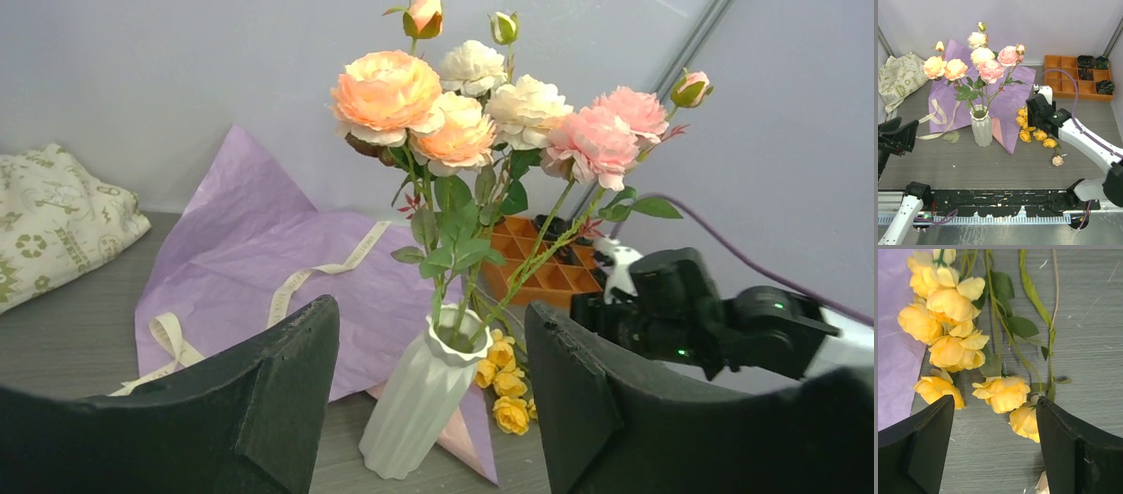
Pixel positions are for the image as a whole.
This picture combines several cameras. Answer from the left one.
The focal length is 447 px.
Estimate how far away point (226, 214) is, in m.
0.702
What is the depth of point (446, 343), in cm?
44.7
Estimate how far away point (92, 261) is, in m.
0.594
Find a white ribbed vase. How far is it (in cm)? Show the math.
Pixel: (423, 395)
Edge pixels: (389, 377), (452, 413)
Size in pixels = √((452 - 389)² + (413 - 377)²) = 73 px
Real size ≈ 7.5 cm
Depth = focal length · real size / size in pixels = 447 · 7.5 / 73 = 45.9 cm
